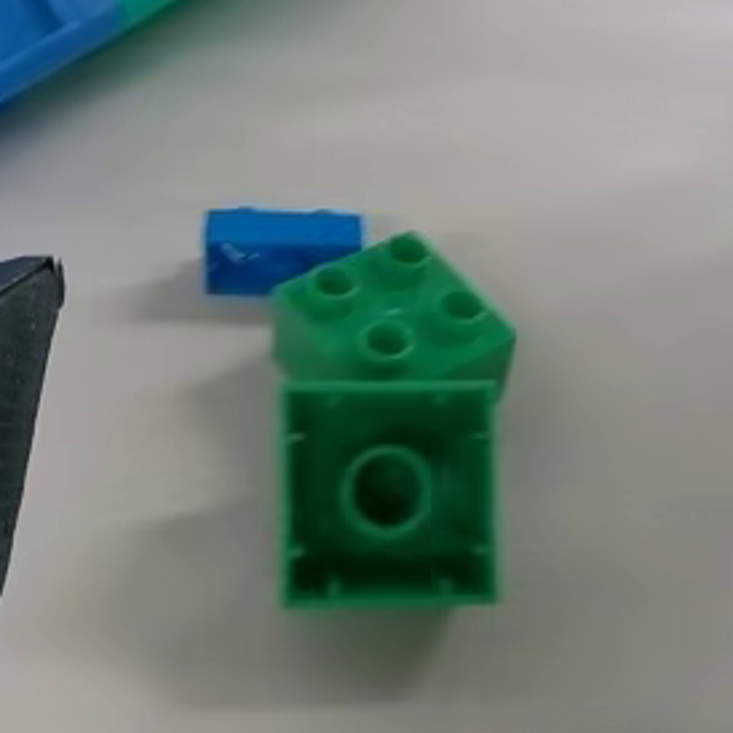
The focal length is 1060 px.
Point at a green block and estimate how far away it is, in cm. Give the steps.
Pixel: (389, 458)
Edges: (390, 383), (390, 605)
Size in the image = 605 − 383 = 222 px
True size ≈ 3.1 cm
Distance = focal length × true size ÷ size in the image = 1060 × 3.1 ÷ 222 = 14.8 cm
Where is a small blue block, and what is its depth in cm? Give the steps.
Pixel: (258, 250)
Edges: (204, 252), (354, 252)
Size in the image = 354 − 204 = 150 px
True size ≈ 2.9 cm
Distance = focal length × true size ÷ size in the image = 1060 × 2.9 ÷ 150 = 20.5 cm
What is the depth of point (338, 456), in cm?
15.7
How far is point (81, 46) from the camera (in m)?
0.233
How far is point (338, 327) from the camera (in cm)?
18.4
